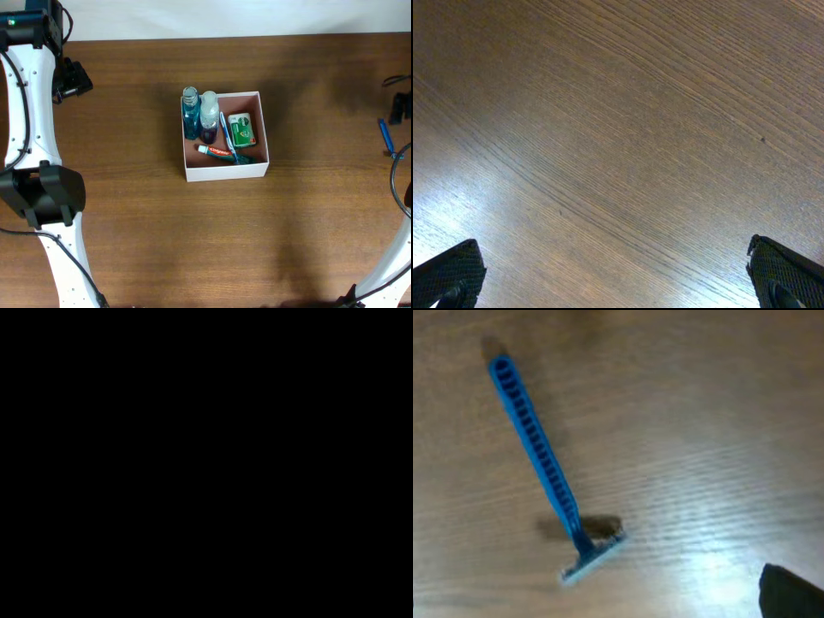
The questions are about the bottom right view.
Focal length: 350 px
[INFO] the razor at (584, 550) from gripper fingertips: 3.5 in
